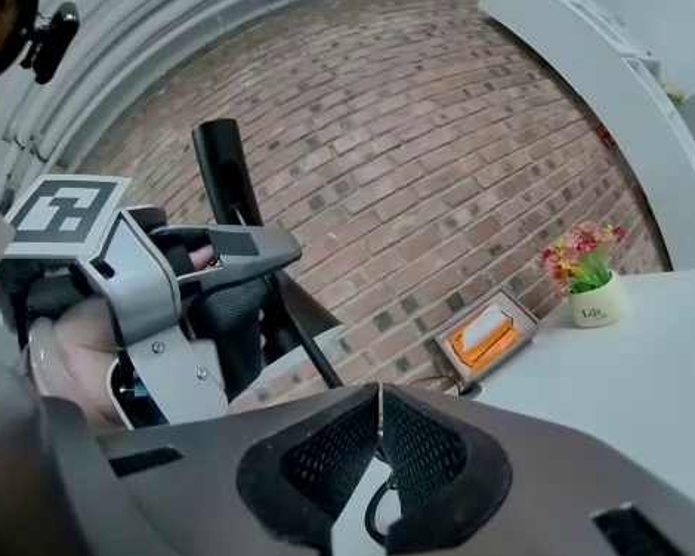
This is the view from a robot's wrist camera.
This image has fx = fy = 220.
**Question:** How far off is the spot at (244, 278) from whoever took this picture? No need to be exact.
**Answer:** ~5 inches

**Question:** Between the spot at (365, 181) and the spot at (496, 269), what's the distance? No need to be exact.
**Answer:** ~17 inches

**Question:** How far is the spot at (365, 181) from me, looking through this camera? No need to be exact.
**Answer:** ~22 inches

